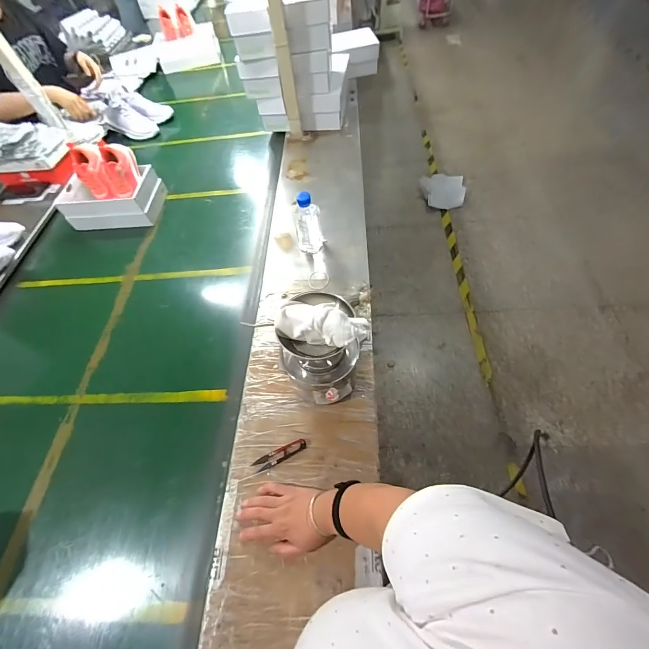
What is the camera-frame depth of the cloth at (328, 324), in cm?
49.6
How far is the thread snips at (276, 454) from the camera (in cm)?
57.4
